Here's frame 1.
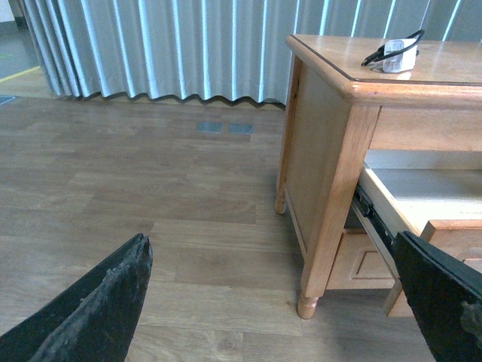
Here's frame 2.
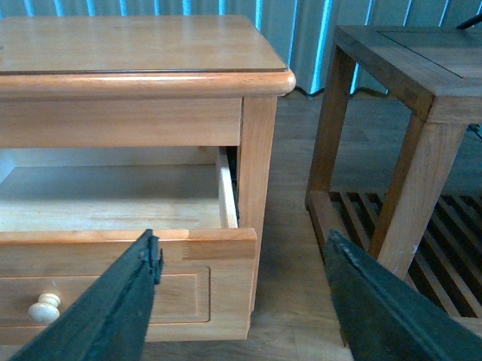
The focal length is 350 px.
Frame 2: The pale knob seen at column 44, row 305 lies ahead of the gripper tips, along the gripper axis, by 12.0 cm.
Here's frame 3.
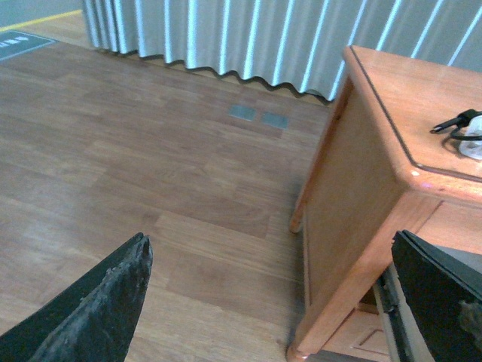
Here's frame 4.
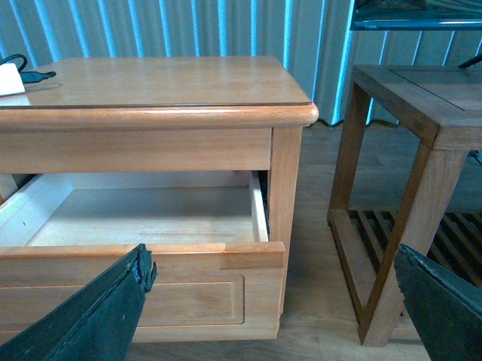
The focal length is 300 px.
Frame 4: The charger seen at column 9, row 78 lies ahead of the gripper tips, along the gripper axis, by 31.6 cm.
